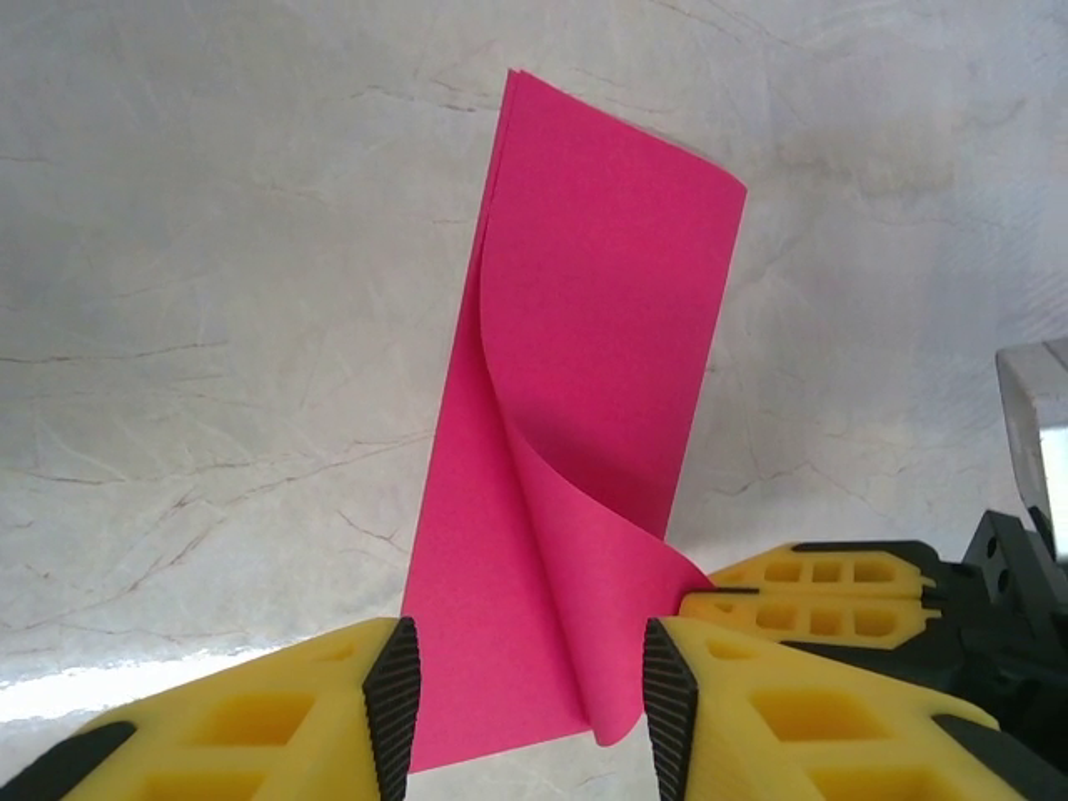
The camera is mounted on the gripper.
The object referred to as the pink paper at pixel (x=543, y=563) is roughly 19.2 centimeters long.
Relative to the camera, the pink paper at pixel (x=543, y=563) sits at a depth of 19.3 centimeters.
